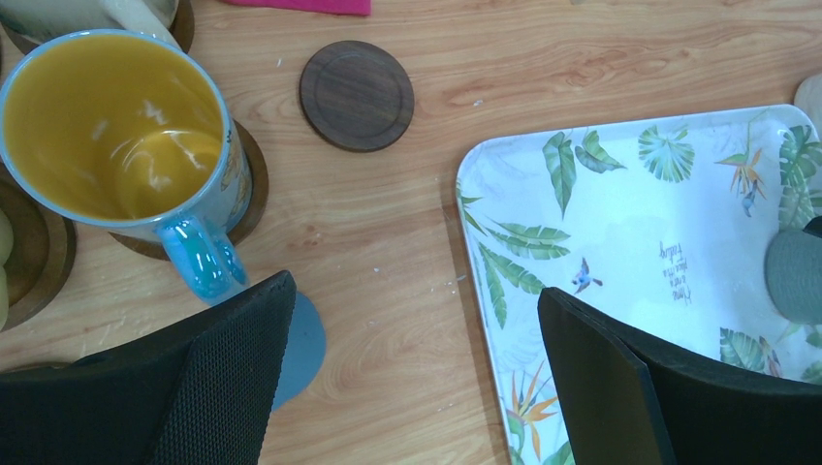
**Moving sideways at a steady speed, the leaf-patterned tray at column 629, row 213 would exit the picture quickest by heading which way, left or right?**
right

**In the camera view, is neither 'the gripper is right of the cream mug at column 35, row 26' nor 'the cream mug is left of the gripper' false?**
yes

